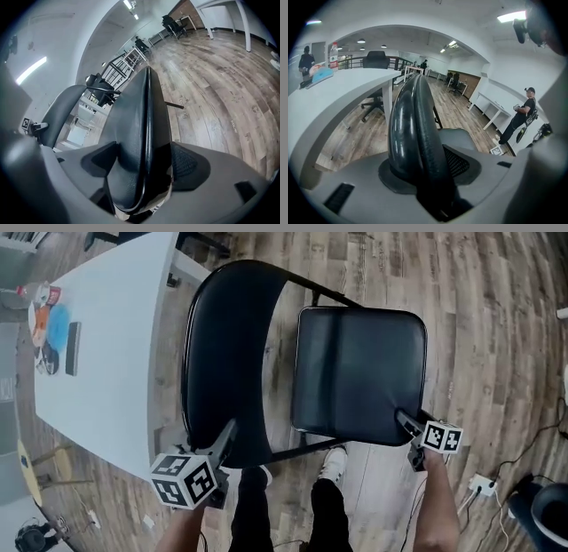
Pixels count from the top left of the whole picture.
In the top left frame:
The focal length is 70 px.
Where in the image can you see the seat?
[135, 131]

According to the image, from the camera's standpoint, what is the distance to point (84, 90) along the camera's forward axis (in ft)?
1.97

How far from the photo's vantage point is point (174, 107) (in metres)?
0.60

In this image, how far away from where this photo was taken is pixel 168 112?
624 millimetres
